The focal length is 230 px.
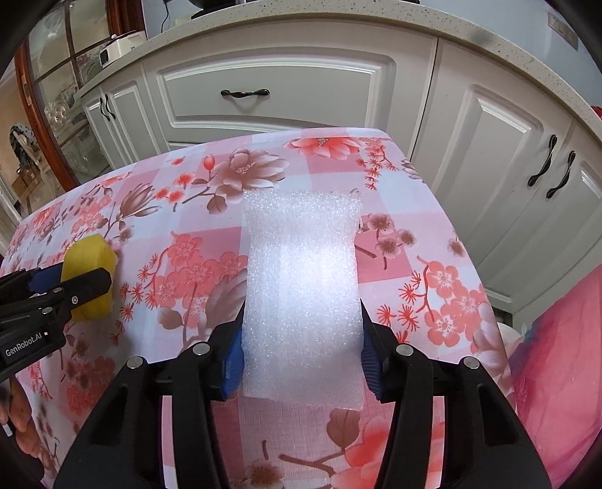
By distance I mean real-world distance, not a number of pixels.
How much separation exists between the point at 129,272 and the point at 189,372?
0.13 m

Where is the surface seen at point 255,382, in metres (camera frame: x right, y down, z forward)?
(-0.021, 0.060, 0.090)

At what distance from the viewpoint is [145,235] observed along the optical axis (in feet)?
0.55

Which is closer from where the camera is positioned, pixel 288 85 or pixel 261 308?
pixel 261 308

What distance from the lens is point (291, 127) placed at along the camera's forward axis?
0.45 metres

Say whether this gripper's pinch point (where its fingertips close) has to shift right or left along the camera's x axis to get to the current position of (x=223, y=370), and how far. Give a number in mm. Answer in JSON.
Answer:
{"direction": "left", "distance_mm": 28}

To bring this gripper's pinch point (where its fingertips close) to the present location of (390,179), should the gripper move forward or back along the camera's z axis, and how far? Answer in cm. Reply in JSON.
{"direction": "forward", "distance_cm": 6.9}

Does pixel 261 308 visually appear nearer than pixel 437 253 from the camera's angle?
Yes

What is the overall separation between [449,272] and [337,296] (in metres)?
0.10

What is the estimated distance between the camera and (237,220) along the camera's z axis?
0.17m

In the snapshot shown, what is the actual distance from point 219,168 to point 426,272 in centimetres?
20.8

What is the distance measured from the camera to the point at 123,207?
19.2cm

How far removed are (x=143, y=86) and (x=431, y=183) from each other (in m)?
0.85

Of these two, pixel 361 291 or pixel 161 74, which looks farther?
pixel 161 74

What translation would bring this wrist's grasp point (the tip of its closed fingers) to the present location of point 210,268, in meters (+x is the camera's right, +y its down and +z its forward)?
(-0.063, -0.023, 0.018)

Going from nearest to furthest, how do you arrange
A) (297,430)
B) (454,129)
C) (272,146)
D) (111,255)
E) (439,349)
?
(297,430), (439,349), (111,255), (272,146), (454,129)

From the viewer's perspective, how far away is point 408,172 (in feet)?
0.68

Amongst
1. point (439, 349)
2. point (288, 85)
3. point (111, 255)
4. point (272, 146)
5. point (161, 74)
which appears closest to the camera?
point (439, 349)

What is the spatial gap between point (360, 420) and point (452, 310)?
0.09 metres

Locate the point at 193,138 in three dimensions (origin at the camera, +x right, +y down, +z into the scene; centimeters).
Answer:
(-32.5, -32.8, 57.8)

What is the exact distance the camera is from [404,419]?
0.145 feet

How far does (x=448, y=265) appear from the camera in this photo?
144mm

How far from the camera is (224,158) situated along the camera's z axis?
8.89 inches

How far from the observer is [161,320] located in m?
0.12

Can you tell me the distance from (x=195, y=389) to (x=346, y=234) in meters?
0.09

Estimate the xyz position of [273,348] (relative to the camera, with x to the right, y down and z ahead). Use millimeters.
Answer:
(-12, 42, 90)

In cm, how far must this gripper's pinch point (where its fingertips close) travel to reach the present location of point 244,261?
5.3
